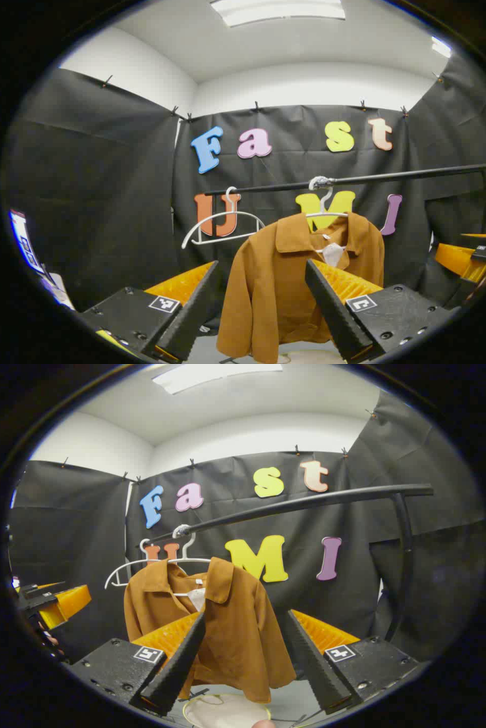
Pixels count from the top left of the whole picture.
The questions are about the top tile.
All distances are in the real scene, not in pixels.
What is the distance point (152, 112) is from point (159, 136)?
0.241 m

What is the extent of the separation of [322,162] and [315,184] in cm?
57.5

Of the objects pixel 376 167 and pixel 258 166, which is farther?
pixel 258 166

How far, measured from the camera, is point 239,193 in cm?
49.5

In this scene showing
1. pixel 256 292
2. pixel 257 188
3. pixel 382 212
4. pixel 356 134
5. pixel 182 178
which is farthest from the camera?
pixel 182 178

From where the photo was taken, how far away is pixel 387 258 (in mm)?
547

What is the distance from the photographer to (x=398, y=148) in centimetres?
60.5

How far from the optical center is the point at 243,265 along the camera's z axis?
11.40 inches

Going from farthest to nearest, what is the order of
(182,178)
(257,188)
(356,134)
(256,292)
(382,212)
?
1. (182,178)
2. (356,134)
3. (382,212)
4. (257,188)
5. (256,292)

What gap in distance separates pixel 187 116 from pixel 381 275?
1.628 meters

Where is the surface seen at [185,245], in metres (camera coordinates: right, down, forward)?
(-0.144, 0.170, 0.362)

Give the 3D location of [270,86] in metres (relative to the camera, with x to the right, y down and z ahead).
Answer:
(0.271, -1.238, 1.609)

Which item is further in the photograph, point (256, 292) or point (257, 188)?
point (257, 188)

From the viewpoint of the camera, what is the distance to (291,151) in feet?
2.888

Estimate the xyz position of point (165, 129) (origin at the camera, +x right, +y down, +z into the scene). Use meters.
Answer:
(-0.568, -0.430, 1.079)

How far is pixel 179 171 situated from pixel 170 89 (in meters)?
1.638

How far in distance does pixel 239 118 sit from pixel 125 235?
1.086m

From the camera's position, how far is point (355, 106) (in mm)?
760

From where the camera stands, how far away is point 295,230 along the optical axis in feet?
0.931

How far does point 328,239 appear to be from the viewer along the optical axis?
299mm

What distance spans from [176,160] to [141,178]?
29.5 centimetres

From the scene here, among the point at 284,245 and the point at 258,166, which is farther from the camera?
the point at 258,166

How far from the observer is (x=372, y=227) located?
0.860ft
